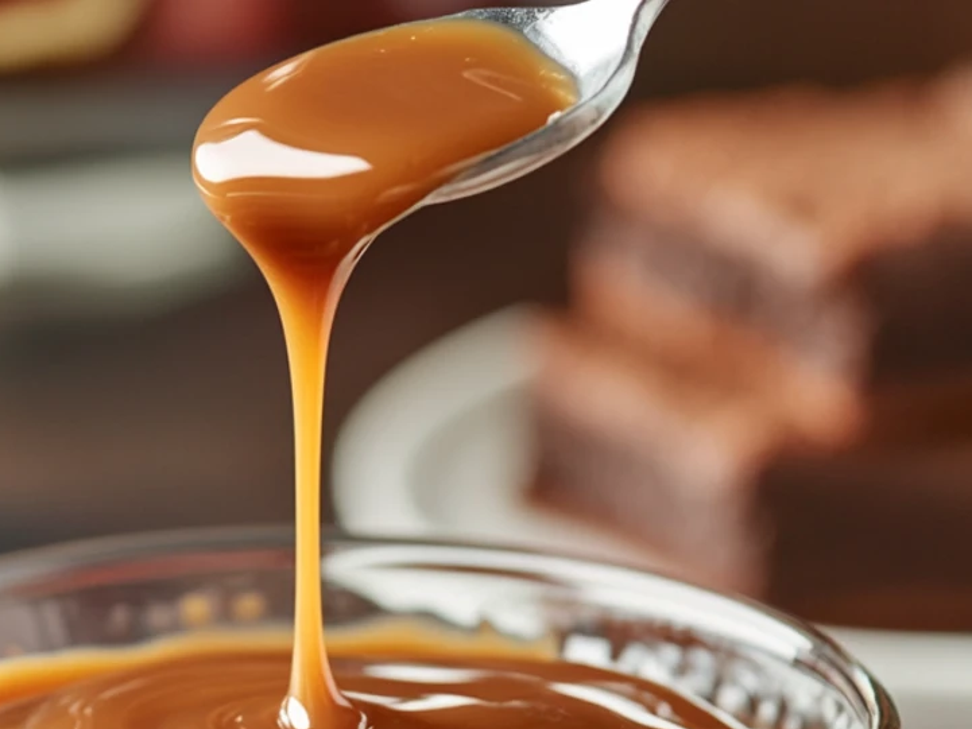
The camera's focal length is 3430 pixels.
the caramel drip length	2.6 inches
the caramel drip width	1.4 inches
